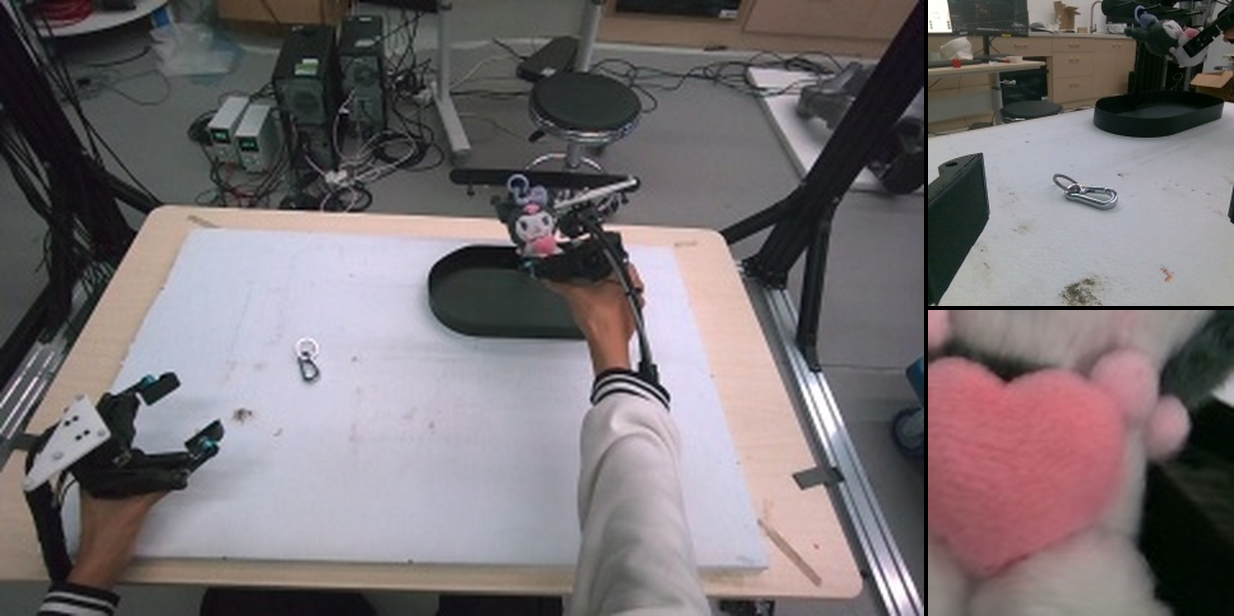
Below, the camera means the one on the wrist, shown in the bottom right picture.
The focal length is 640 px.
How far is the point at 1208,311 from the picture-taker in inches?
3.59

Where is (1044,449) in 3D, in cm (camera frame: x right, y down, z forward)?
(-0.5, -0.2, 7.9)

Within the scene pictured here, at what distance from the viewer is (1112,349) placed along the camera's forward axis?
9.0cm

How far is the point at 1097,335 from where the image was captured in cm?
8.8

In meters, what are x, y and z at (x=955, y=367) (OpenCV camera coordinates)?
(-0.016, -0.012, 0.081)

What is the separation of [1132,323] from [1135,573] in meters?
0.03

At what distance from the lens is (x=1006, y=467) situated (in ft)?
0.25

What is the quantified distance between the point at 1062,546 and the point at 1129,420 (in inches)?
0.77

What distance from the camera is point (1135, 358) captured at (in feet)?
0.29

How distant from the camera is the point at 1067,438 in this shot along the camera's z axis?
0.08 meters

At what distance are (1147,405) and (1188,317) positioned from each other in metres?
0.01

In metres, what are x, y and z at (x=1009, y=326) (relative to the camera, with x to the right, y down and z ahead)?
(-0.010, -0.018, 0.087)

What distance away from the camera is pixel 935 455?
77 millimetres

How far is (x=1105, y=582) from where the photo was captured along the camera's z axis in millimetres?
85

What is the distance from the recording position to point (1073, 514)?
0.274 feet

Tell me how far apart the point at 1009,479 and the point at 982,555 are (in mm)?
11

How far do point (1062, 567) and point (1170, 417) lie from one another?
0.03 meters
